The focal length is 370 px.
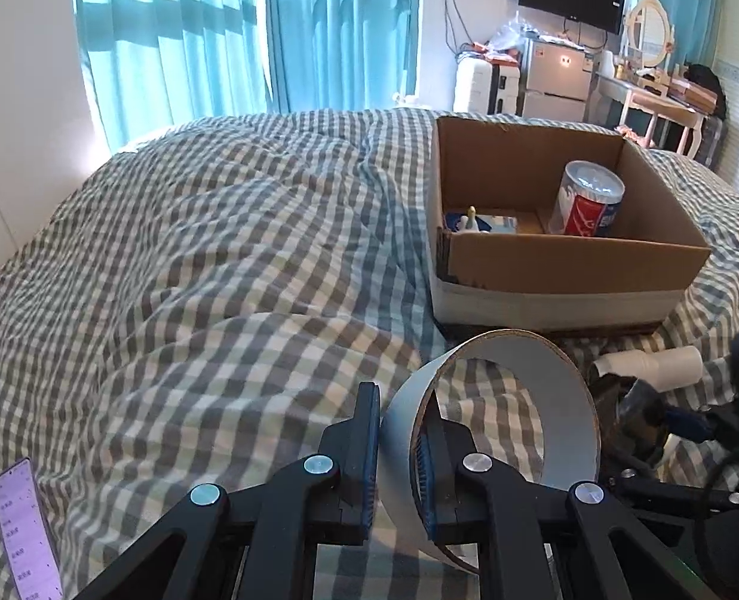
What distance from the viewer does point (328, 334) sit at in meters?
0.205

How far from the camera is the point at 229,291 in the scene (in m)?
0.216

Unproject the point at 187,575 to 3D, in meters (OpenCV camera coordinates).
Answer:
(-0.032, 0.046, 0.043)

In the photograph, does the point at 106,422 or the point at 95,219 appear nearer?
the point at 106,422

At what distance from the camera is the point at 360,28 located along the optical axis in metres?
1.772

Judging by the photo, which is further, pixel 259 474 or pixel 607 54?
pixel 607 54

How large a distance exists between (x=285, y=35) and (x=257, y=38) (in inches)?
7.71

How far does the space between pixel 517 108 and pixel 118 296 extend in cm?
199.5

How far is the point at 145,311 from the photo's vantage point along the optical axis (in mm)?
231

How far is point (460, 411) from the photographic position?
177mm

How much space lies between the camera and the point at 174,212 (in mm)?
319

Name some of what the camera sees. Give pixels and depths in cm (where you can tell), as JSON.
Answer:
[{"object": "checked bedspread", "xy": [179, 273], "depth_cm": 24.5}, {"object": "lit phone", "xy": [26, 538]}]

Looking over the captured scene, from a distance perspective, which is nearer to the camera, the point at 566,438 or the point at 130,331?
the point at 566,438

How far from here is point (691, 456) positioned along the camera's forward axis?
0.175 m

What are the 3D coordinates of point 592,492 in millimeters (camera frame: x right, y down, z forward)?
(48, 43, 62)

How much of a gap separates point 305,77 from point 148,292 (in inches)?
88.25

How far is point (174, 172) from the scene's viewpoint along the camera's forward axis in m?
0.372

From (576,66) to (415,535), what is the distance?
2230mm
